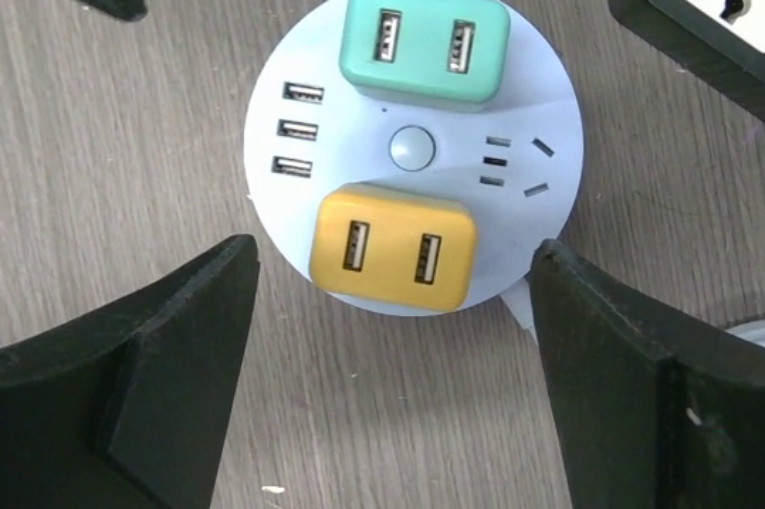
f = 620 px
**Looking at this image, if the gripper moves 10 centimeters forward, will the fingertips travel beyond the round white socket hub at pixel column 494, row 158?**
yes

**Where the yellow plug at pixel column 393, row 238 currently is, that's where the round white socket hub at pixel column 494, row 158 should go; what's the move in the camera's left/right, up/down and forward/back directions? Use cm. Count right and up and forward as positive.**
(-3.1, -2.1, -4.3)

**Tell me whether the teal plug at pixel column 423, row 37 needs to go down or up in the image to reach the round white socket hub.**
down

